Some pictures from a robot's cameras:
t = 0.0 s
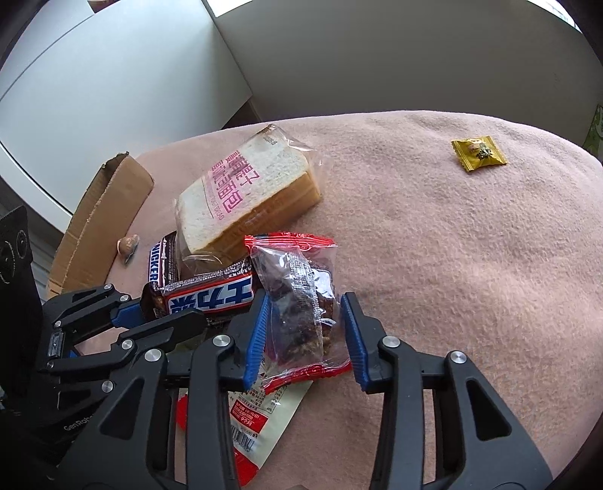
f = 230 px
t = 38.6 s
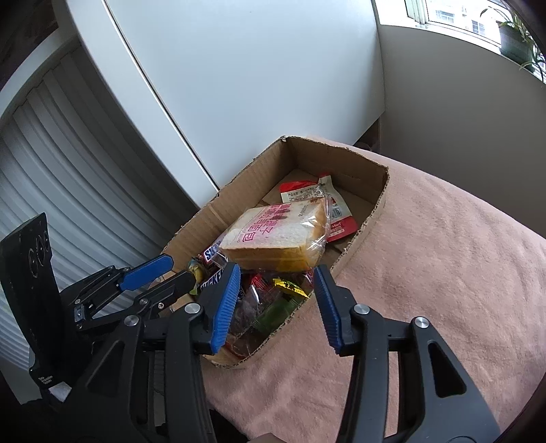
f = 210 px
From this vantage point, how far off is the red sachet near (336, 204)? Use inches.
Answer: 9.8 in
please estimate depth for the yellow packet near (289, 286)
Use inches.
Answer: 7.1 in
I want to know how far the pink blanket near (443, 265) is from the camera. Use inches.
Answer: 7.1 in
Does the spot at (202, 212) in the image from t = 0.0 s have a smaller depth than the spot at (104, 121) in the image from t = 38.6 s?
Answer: yep
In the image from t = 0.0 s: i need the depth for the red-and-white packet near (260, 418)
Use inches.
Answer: 3.7 in
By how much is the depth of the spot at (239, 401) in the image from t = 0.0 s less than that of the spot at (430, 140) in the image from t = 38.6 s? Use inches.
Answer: 16.5 in
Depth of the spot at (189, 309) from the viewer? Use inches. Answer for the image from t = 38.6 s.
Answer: 2.9 in
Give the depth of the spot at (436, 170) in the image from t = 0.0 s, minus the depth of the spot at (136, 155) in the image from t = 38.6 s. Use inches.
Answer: -6.1 in
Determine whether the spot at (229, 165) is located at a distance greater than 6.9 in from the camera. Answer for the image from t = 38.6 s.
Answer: yep
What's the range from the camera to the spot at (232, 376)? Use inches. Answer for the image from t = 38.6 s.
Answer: 7.2 in
